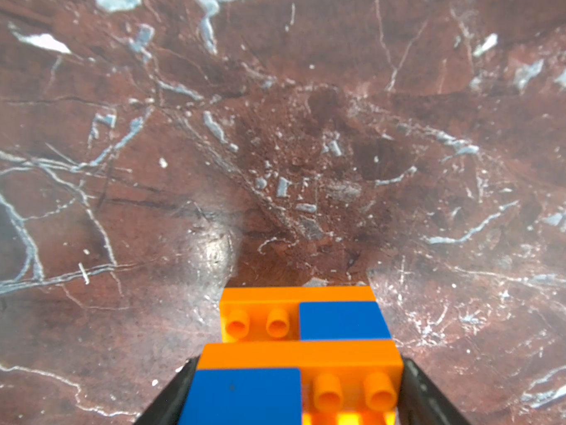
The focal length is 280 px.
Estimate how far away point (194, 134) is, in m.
0.10
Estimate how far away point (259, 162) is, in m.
0.10
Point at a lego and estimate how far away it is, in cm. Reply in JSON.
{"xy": [351, 373], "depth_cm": 8.2}
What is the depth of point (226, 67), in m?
0.09
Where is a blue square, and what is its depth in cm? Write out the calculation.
Position in the image: (243, 404)
Endpoints: (184, 405), (302, 403)
Apparent size = sqrt((302 - 184)^2 + (405 - 403)^2) = 118 px
True size ≈ 3.0 cm
Depth = focal length * true size / apparent size = 280 * 3.0 / 118 = 7.1 cm
